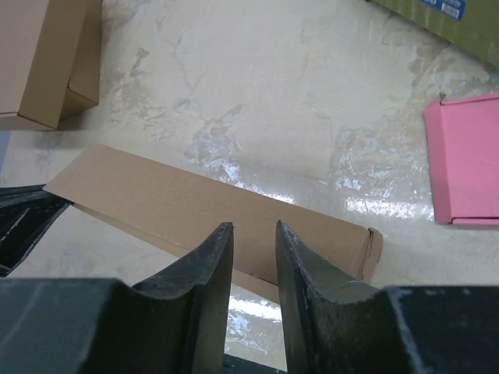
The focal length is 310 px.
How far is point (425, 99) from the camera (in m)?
0.35
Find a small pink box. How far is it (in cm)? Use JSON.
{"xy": [461, 126], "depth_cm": 30.5}
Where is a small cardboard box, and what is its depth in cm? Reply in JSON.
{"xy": [51, 37], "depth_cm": 48.6}
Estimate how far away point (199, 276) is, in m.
0.08
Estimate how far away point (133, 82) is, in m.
0.55
